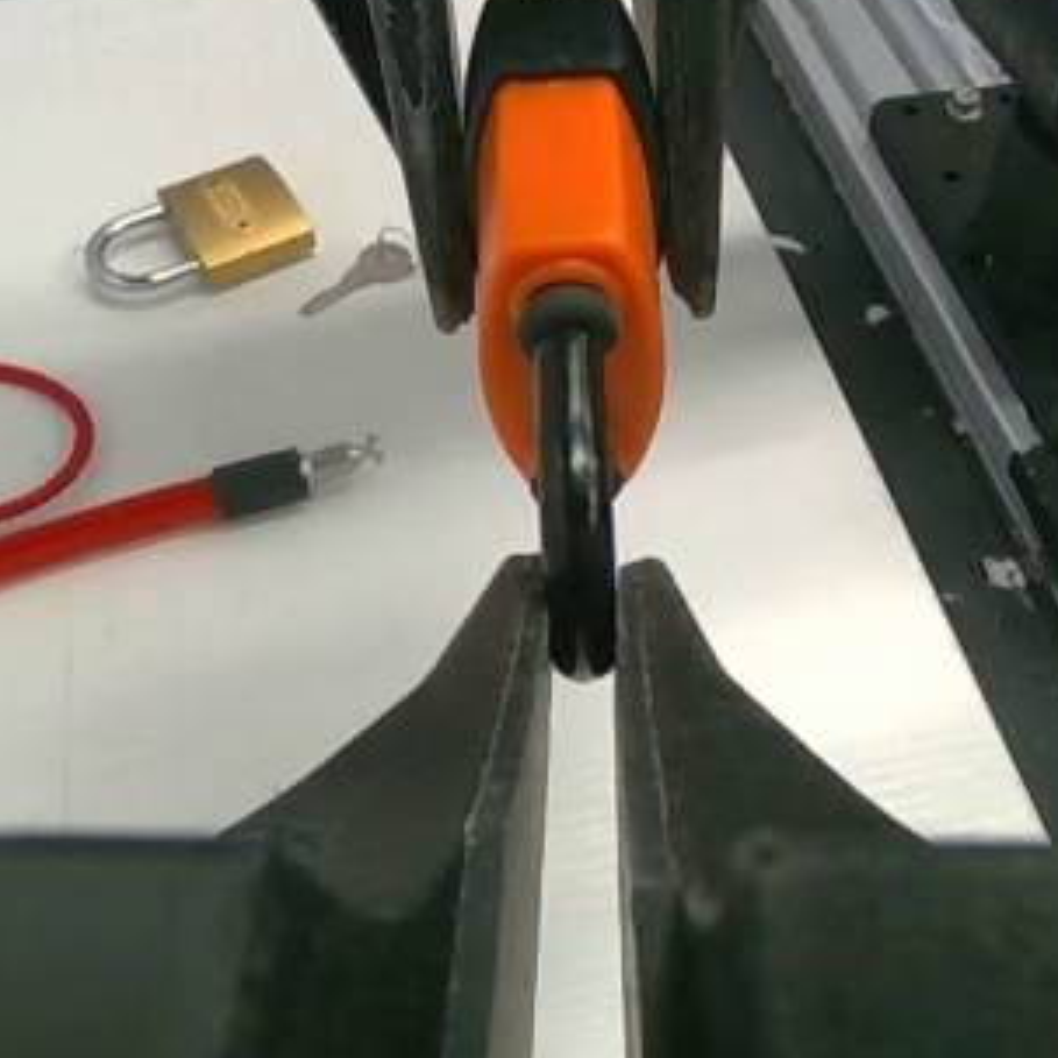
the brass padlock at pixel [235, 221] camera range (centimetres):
45.8
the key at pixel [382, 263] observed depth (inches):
18.4
